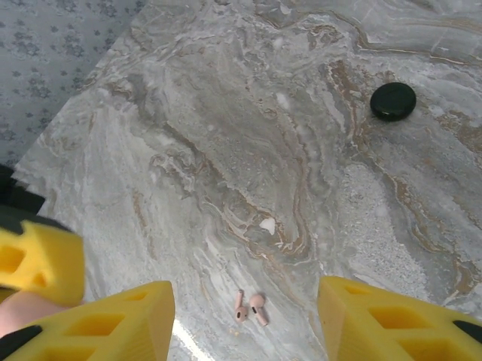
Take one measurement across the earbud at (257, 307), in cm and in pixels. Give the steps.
True size: about 3.0 cm
Edge pixels: (256, 295), (260, 323)
Size in the image = sqrt((260 - 256)^2 + (323 - 295)^2) = 28 px
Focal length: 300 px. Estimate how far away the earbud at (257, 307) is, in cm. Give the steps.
Depth = focal length * true size / size in the image = 300 * 3.0 / 28 = 32.1 cm
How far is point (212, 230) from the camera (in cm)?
38.4
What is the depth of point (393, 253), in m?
0.300
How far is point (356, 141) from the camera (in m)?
0.358
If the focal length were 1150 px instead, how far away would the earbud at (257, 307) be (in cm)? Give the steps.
Depth = focal length * true size / size in the image = 1150 * 3.0 / 28 = 123.2 cm
